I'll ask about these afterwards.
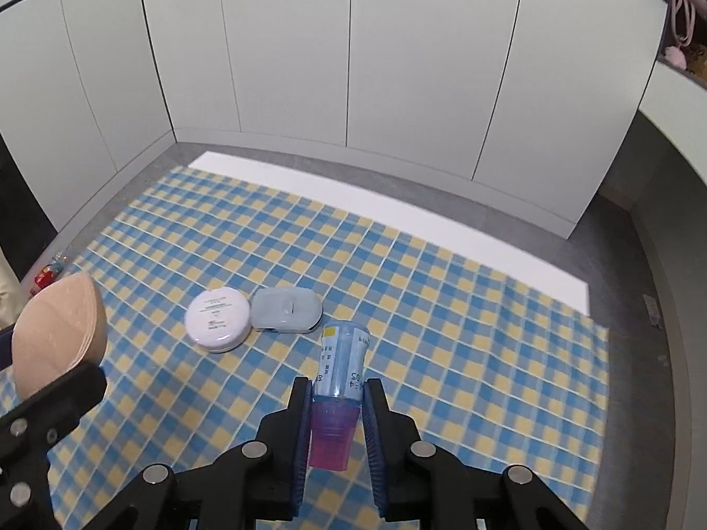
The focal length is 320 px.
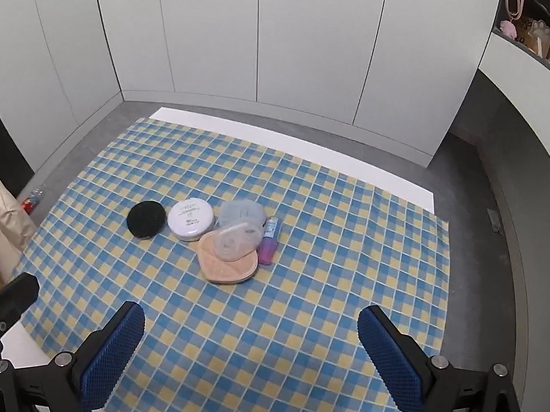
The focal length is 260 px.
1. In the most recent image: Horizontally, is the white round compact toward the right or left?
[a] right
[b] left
b
